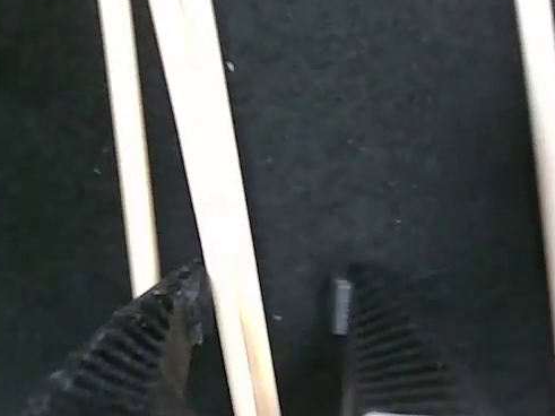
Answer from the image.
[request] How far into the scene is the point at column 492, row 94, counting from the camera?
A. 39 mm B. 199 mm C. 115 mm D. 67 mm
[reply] C
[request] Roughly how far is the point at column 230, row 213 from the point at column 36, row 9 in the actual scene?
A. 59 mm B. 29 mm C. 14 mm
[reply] A
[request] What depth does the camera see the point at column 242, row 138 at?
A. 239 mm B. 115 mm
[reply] B
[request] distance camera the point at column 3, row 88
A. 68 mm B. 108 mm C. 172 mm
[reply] B
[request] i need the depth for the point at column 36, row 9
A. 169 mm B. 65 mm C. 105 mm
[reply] C
